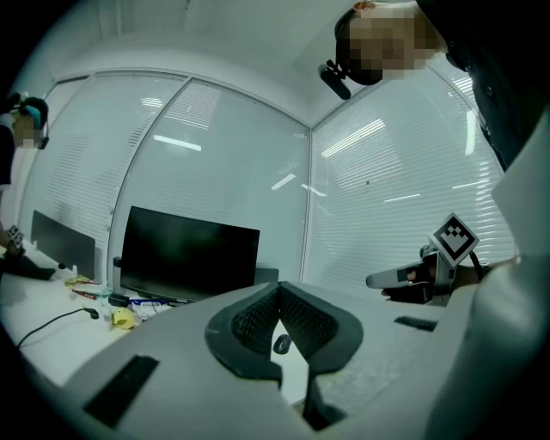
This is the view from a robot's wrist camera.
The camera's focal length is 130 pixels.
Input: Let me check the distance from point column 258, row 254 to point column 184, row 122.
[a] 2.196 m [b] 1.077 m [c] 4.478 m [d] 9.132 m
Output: b
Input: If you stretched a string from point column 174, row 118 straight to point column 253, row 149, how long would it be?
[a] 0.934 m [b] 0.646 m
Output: b
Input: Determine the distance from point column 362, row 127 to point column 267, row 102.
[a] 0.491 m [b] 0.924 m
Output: b
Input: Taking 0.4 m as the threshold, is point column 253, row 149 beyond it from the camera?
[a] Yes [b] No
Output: a
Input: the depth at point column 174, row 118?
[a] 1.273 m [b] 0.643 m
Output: b
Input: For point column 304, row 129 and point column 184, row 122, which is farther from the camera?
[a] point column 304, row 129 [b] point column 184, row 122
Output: a
